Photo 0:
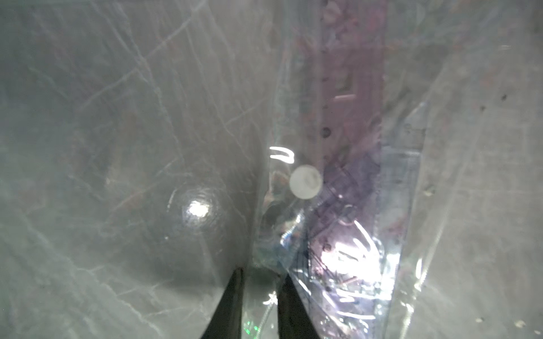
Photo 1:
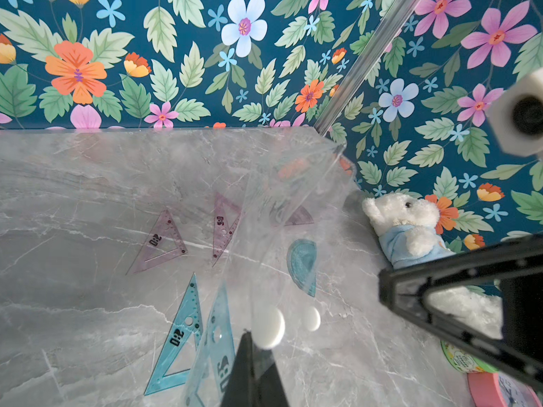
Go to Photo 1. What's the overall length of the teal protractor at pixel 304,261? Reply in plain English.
8.8 cm or so.
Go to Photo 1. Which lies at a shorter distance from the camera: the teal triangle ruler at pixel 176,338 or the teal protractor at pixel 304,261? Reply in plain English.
Should be the teal triangle ruler.
